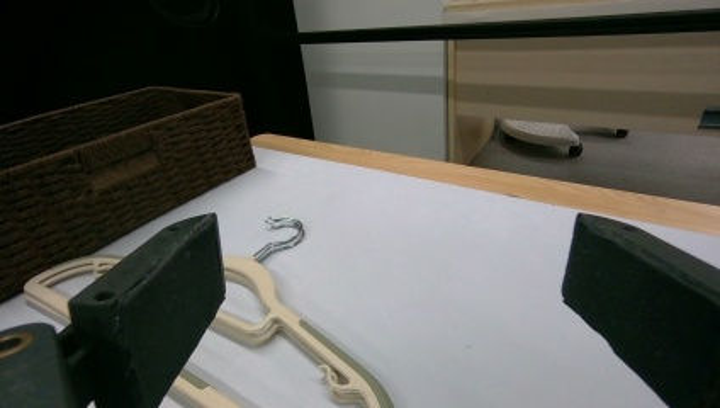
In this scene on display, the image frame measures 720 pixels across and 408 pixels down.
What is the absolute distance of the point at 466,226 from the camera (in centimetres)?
39.7

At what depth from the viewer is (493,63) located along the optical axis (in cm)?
136.9

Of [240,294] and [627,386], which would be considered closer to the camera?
[627,386]

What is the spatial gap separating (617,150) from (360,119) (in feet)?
4.053

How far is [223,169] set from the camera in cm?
55.4

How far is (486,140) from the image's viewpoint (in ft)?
6.508

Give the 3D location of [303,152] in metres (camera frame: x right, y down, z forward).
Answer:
(-0.101, -0.093, 0.667)

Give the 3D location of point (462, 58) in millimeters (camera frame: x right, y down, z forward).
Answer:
(402, -562, 1427)

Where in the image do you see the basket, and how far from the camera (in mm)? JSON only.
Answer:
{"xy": [109, 160], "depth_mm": 430}

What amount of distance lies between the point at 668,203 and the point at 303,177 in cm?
45.8

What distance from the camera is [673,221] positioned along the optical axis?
0.387 m

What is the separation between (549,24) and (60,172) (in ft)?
3.438

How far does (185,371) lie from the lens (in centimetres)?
28.2

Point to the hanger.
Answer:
(281,320)

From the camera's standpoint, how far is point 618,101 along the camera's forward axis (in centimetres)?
119.2

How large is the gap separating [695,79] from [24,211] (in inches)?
60.05

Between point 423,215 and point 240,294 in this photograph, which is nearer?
point 240,294

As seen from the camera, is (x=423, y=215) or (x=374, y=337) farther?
(x=423, y=215)

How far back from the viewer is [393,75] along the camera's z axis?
1.562m
